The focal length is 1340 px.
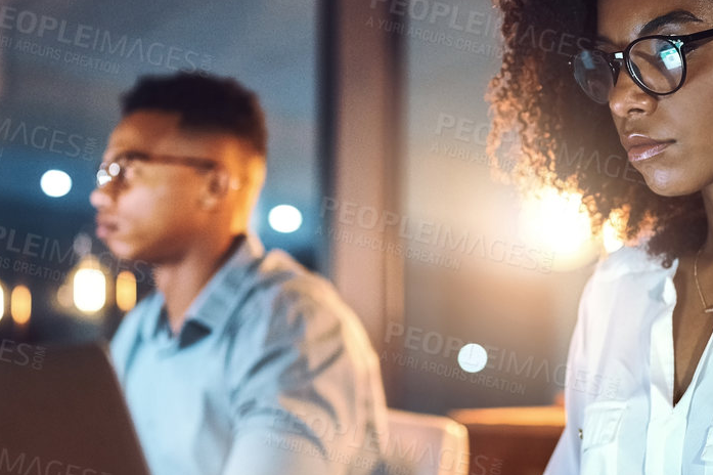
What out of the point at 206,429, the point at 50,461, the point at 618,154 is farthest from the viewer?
the point at 206,429

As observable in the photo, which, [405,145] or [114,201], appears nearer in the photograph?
[114,201]

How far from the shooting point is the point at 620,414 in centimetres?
170

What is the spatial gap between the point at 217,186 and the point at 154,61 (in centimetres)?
119

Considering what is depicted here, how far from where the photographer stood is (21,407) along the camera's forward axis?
905 mm

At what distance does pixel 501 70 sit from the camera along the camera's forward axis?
7.35 feet

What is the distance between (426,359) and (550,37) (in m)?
2.22

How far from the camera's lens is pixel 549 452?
3.22 meters

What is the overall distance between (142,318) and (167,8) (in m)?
1.38

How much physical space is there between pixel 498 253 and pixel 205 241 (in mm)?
1631

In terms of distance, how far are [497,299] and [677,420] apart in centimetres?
272

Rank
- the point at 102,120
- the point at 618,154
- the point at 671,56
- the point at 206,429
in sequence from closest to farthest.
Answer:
the point at 671,56 → the point at 618,154 → the point at 206,429 → the point at 102,120

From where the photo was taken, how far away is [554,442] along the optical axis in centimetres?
323

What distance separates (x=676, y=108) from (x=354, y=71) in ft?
8.37

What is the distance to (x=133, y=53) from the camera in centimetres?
398

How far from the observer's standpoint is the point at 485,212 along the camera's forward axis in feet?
14.1

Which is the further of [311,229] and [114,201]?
[311,229]

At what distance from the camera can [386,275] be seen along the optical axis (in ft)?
13.7

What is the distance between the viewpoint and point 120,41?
13.0ft

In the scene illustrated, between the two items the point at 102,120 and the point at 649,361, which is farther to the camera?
the point at 102,120

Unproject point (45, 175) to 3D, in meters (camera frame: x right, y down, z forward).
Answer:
(-0.86, -0.17, 3.79)

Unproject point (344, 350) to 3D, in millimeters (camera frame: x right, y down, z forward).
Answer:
(-22, 217, 2569)

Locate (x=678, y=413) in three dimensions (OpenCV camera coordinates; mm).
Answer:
(395, 215, 1617)
